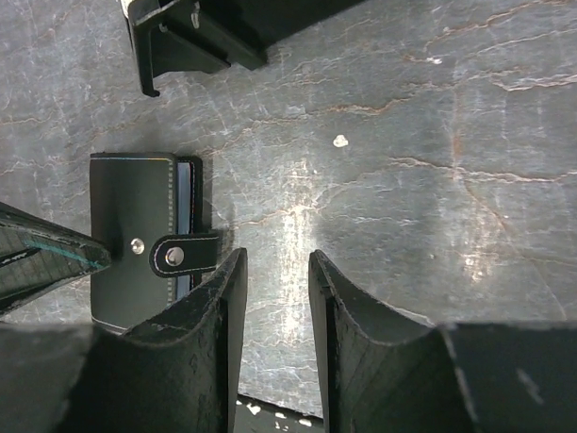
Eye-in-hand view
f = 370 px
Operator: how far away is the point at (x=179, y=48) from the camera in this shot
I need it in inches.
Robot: roughly 6.3 inches
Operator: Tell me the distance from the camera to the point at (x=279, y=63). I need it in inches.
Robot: roughly 7.7 inches
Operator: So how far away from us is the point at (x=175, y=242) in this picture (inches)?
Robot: roughly 7.2 inches
